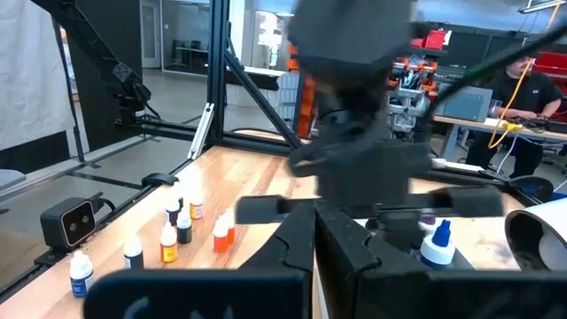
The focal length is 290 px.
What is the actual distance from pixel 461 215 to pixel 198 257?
0.945ft

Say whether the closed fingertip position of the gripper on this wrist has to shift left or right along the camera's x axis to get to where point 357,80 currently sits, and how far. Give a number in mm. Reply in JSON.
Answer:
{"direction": "right", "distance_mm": 29}

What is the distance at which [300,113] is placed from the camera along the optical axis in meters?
2.587

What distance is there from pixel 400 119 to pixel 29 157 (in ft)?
8.707

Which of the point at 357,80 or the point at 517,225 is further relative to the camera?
the point at 517,225

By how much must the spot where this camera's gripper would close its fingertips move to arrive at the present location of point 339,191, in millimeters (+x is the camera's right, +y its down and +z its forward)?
(21, -1, 55)

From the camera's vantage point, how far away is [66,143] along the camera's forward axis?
223.4 cm

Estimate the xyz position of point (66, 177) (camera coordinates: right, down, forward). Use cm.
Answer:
(-163.2, 12.6, 212.7)

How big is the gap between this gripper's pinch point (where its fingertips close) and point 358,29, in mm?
95

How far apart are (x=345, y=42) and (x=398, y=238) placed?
13.6 centimetres

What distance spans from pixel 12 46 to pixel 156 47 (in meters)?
3.012

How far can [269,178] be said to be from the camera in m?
0.586

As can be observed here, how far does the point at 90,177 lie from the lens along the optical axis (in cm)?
216.8

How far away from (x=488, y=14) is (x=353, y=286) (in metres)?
5.068

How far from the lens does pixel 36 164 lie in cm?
203.7

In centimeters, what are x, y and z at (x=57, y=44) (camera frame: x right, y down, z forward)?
(-162.2, -82.7, 202.2)

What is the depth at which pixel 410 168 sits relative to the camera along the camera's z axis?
0.151m

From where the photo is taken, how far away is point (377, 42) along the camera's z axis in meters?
0.141

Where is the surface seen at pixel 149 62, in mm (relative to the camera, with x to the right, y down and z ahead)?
(-2189, -1589, 4604)

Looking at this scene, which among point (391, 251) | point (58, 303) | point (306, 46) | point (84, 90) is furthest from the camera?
point (84, 90)

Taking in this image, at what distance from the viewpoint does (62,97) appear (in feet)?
6.959

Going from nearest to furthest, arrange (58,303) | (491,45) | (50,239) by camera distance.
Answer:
(58,303) → (50,239) → (491,45)

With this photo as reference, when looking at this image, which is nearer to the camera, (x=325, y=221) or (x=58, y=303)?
(x=325, y=221)

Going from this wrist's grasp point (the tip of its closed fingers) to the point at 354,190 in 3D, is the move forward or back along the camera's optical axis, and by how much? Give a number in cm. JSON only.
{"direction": "forward", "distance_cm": 4.9}

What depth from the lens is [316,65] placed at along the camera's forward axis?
0.153 meters

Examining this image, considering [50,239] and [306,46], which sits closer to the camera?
[306,46]

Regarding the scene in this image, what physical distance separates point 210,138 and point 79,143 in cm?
220.1
